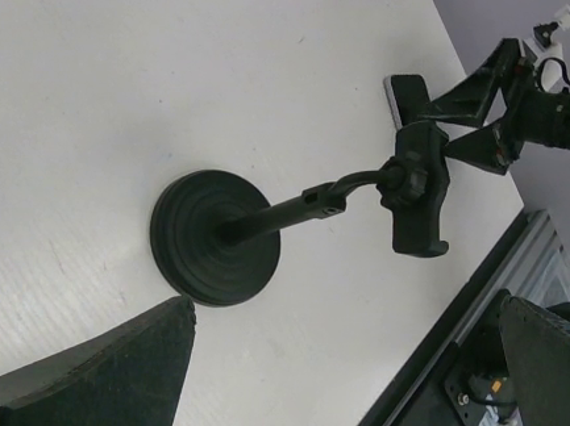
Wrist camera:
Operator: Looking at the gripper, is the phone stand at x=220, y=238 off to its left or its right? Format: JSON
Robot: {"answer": "left"}
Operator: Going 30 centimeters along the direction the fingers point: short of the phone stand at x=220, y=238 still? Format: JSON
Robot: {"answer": false}
